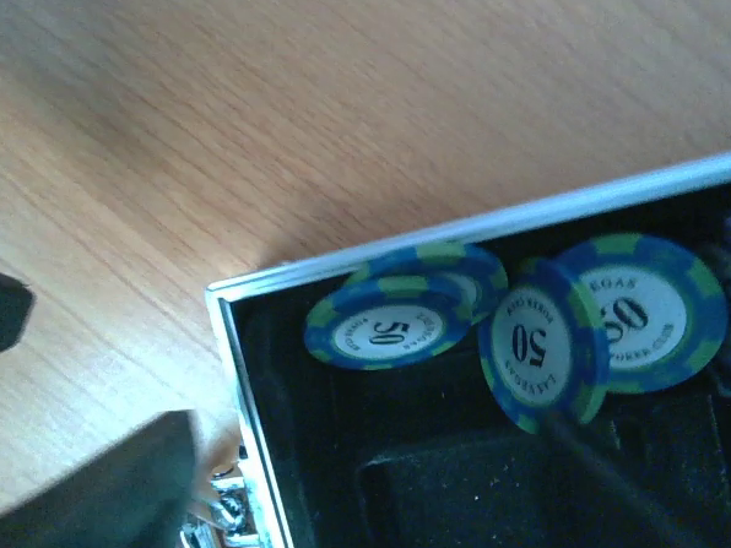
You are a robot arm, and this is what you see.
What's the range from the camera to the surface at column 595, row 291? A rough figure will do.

About 0.10 m.

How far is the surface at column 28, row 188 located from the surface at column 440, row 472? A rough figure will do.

About 0.15 m.

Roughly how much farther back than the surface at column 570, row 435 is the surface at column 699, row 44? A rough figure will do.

About 0.04 m.

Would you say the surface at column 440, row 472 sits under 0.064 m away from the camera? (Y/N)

N.

